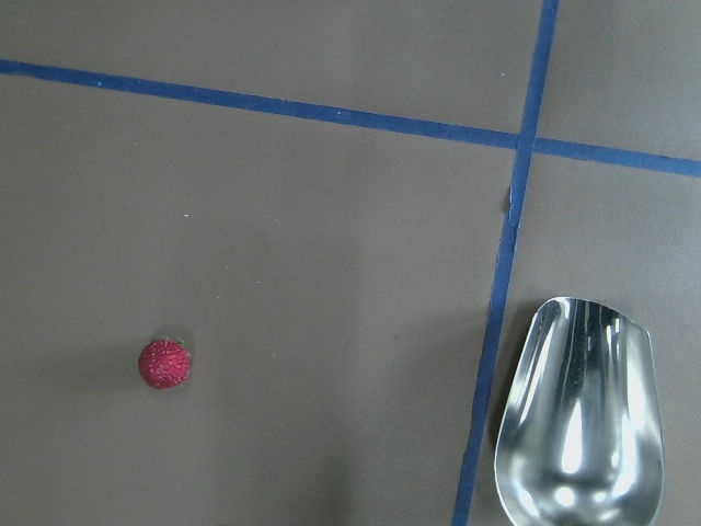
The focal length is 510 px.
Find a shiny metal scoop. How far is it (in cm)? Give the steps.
Location: (581, 422)
Endpoints: (504, 411), (658, 411)
Size in pixels = 658 - 504 = 154 px
True size: about 9.5 cm
Distance from the camera = focal length * true size / size in pixels = 510 * 9.5 / 154 = 31.5 cm
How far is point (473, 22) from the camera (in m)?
0.328
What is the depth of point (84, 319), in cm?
34.6
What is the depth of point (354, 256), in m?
0.335
